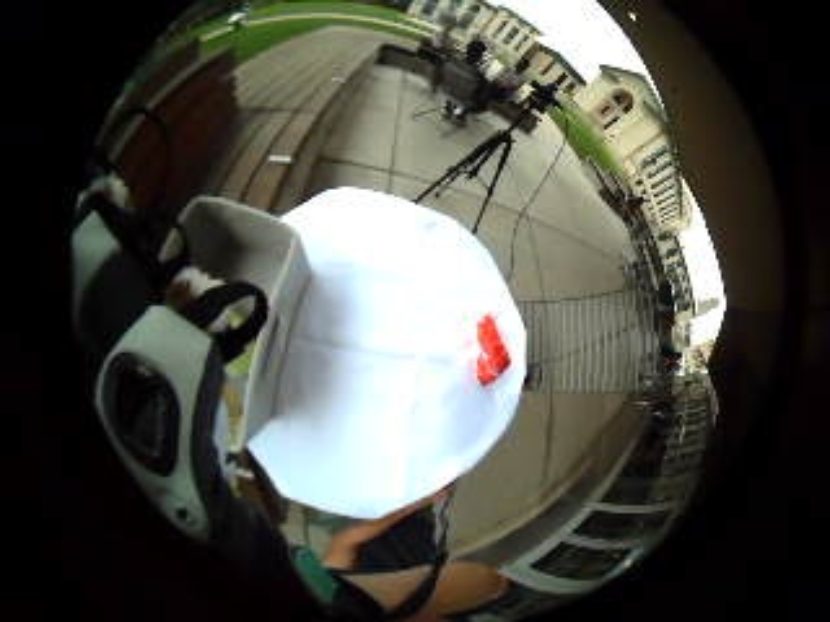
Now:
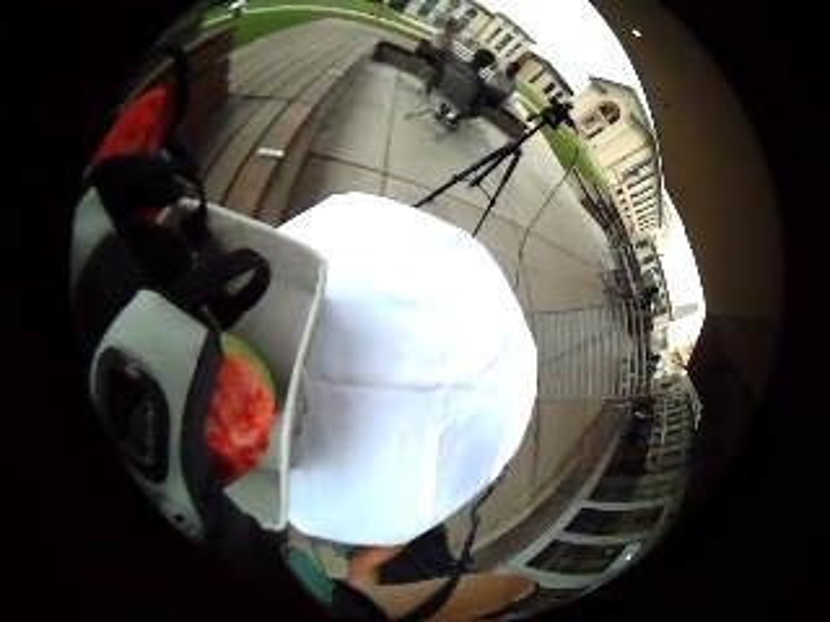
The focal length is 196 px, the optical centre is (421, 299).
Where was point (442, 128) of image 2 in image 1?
[449, 124]
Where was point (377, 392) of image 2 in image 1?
[356, 355]
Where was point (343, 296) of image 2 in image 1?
[327, 270]
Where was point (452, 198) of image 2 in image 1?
[460, 192]
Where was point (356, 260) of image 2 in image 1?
[342, 242]
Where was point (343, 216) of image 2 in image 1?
[332, 207]
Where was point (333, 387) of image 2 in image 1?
[313, 346]
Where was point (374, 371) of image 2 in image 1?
[354, 336]
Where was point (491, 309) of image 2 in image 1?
[474, 287]
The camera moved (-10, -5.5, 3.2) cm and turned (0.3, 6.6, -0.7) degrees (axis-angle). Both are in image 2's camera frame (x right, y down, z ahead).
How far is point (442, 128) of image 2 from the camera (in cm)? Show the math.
Same point in image 1: (449, 124)
Lens distortion: too large to triangulate
Depth by eye: about 185.0 cm
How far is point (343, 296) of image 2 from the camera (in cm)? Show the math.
Same point in image 1: (327, 270)
Lens distortion: small
Without the rotation = (327, 270) rotated by (-0.3, -6.6, 0.7) degrees = (298, 268)
Disparity in x = 298 - 343 = -45 px
Pixels from centre = 298 - 421 = -123 px
Depth = (focal length * move right - pixels from centre * move ahead) / disparity = (196 * (-10) - (-123) * 3.2) / (-45) = (-1960 - (-393.6)) / (-45) = -1566.4 / (-45) = 34.8 cm
